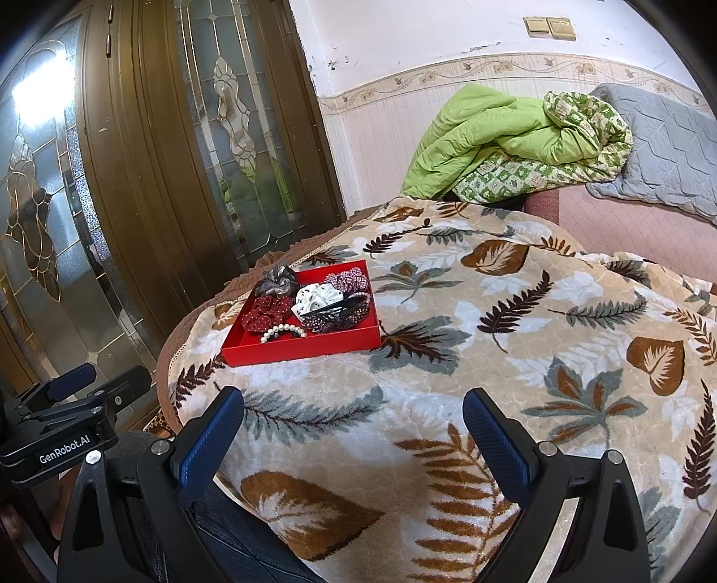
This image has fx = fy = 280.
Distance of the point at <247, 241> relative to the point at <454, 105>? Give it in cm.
90.0 centimeters

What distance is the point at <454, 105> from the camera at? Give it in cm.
65.7 centimeters

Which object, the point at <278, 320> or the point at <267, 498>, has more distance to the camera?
the point at <278, 320>

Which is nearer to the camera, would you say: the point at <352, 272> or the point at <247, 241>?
the point at <352, 272>

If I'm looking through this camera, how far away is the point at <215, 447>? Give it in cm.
7.8 centimeters

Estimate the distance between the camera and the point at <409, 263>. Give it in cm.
57.9 centimeters

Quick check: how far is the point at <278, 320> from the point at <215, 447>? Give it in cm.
36.5 centimeters

